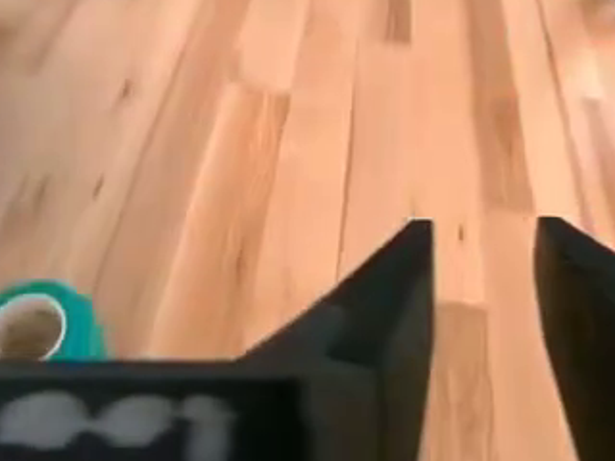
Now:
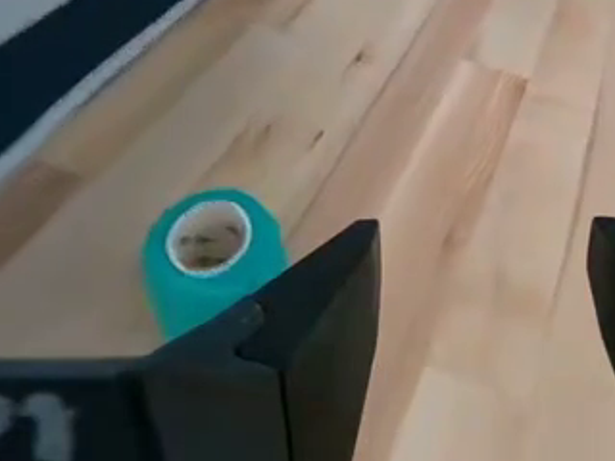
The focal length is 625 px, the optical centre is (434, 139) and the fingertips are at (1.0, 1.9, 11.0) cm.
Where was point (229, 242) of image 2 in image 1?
[46, 336]
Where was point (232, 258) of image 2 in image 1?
[54, 350]
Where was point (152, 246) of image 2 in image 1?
out of view
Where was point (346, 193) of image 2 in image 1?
[138, 240]
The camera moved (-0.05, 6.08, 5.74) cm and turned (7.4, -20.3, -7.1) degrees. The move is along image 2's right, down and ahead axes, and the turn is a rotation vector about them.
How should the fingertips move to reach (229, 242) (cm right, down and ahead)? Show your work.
Same point in image 1: (46, 336)
Lens distortion: small
Corrected for the turn = (46, 336) rotated by (-7.4, 20.3, 7.1) degrees = (274, 361)
Parallax in y = 361 - 242 = 119 px
Pixels from centre = 361 - 139 = 222 px
Depth = (focal length * move down - pixels from centre * move ahead) / parallax = (625 * 6.08 - 222 * 5.74) / 119 = (3800 - 1274.28) / 119 = 2525.72 / 119 = 21.2 cm
Right of the camera = (x - centre x) * depth / focal length = (229 - 434) * 21.2 / 625 = -7.0 cm
Down from the camera = (y - centre y) * depth / focal length = (242 - 139) * 21.2 / 625 = 3.5 cm
From the fingertips = (right, down, depth) - fingertips = (-7.0, 3.5, 21.2) - (1.0, 1.9, 11.0) = (-8.0, 1.6, 10.2) cm
Is that point where the fingertips would close? no
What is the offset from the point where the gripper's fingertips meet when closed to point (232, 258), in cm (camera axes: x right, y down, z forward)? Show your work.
Same point in image 1: (54, 350)
Lens distortion: small
Corrected for the turn = (54, 350) rotated by (-7.4, 20.3, 7.1) degrees = (278, 376)
Parallax in y = 376 - 258 = 118 px
Pixels from centre = 376 - 139 = 237 px
Depth = (focal length * move down - pixels from centre * move ahead) / parallax = (625 * 6.08 - 237 * 5.74) / 118 = (3800 - 1360.38) / 118 = 2439.62 / 118 = 20.7 cm
Right of the camera = (x - centre x) * depth / focal length = (232 - 434) * 20.7 / 625 = -6.7 cm
Down from the camera = (y - centre y) * depth / focal length = (258 - 139) * 20.7 / 625 = 3.9 cm
From the fingertips = (right, down, depth) - fingertips = (-6.7, 3.9, 20.7) - (1.0, 1.9, 11.0) = (-7.7, 2.0, 9.7) cm
Is that point where the fingertips would close? no
